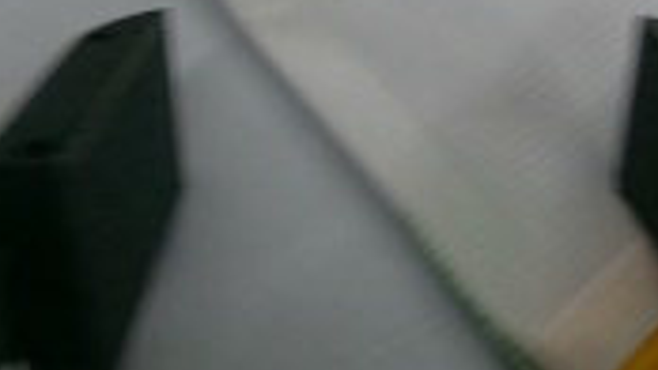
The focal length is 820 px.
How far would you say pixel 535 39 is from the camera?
0.117 meters

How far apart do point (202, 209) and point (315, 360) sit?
2.4 cm

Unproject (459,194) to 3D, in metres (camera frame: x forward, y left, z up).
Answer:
(0.111, -0.018, -0.001)

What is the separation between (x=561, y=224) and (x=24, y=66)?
0.248 feet

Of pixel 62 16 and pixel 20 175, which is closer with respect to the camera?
pixel 20 175

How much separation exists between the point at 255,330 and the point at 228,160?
22mm

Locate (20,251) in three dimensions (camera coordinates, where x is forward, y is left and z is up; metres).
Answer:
(0.074, 0.027, -0.006)

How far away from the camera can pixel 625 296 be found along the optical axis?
0.100m

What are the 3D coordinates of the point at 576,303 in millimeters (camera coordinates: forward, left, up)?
(108, -32, -15)

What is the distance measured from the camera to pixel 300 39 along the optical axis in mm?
117

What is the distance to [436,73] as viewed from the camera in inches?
4.55

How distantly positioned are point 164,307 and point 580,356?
53 mm

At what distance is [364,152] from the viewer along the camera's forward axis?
112 mm

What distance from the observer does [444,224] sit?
11.0 cm

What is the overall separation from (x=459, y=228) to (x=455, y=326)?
1.3 cm

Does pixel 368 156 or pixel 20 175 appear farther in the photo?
pixel 368 156

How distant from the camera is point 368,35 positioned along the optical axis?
0.384ft

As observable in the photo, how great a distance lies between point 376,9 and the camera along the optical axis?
118 millimetres

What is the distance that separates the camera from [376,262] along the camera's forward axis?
0.360 feet

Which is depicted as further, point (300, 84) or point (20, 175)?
point (300, 84)

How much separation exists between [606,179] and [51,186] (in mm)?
68
